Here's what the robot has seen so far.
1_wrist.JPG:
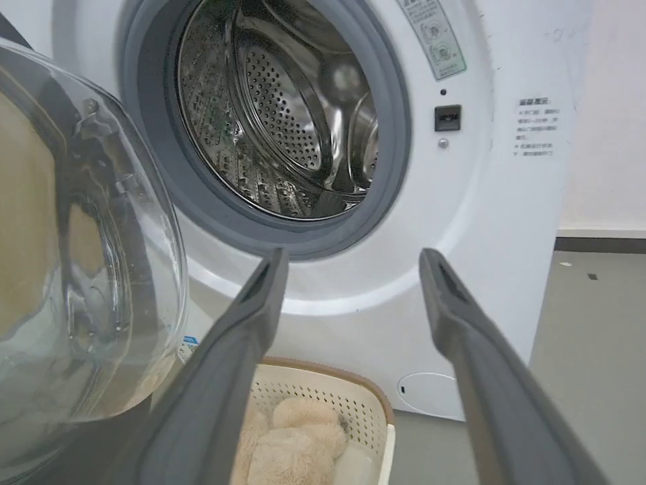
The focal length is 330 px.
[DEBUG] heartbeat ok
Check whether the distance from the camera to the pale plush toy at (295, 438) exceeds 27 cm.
Yes
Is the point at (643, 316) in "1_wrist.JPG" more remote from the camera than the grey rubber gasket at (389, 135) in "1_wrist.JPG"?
Yes
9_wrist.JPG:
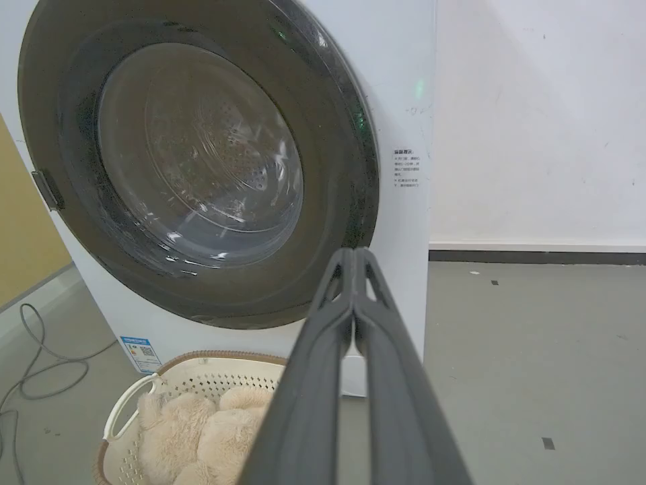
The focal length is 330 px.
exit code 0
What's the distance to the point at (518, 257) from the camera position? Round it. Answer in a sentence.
The camera is 95 cm from the point at (518, 257).
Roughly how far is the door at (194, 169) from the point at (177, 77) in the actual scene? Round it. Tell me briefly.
About 13 cm apart.
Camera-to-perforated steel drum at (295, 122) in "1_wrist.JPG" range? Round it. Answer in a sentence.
I'd estimate 74 cm.
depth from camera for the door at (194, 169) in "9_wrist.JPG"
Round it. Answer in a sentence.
That's 51 cm.
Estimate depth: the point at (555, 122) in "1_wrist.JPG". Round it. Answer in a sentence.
Its depth is about 24 cm.
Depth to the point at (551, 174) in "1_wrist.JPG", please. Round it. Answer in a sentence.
It's about 26 cm away.
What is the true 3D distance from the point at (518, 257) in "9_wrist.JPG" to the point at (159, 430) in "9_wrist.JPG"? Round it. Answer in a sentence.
They're about 97 cm apart.
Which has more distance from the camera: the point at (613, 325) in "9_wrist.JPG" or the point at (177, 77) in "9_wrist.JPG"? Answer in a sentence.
The point at (613, 325) in "9_wrist.JPG" is the more distant one.
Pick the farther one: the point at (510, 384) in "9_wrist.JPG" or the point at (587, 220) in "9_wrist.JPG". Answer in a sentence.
The point at (587, 220) in "9_wrist.JPG" is farther.
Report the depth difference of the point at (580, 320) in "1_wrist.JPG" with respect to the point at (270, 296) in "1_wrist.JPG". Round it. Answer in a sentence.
The point at (580, 320) in "1_wrist.JPG" sits 54 cm further back.
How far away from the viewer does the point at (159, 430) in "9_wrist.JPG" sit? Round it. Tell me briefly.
Approximately 51 cm.
